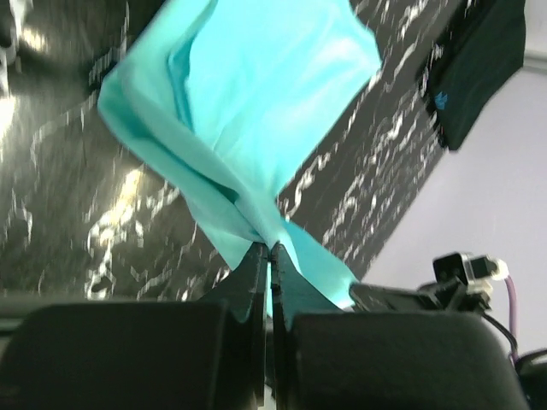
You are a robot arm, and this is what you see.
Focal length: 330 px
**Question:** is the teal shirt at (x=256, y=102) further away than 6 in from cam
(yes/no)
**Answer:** Yes

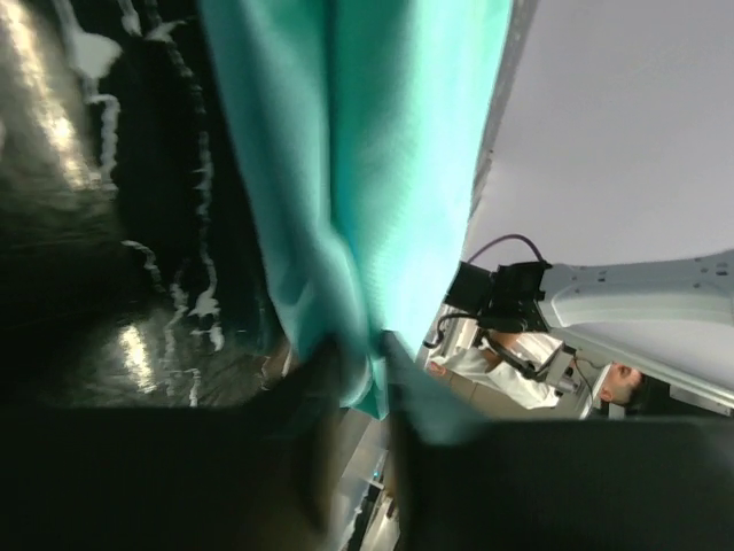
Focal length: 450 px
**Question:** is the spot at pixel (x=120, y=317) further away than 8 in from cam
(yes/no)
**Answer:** No

